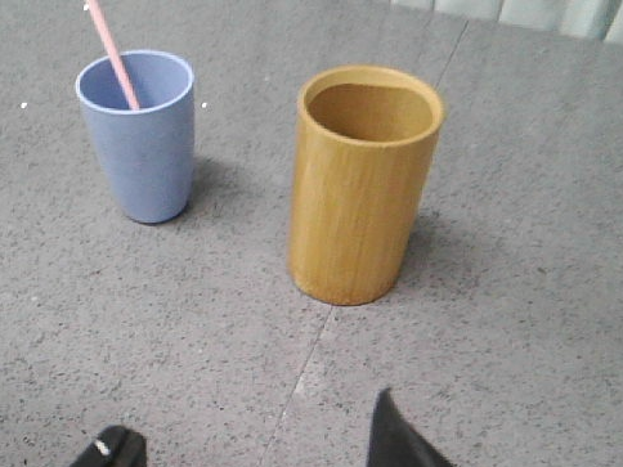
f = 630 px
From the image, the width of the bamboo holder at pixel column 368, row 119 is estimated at 8 centimeters.
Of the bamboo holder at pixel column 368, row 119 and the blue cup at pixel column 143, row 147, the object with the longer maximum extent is the bamboo holder.
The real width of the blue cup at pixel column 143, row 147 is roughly 7 centimeters.
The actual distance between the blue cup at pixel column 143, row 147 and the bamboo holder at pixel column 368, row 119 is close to 15 centimeters.
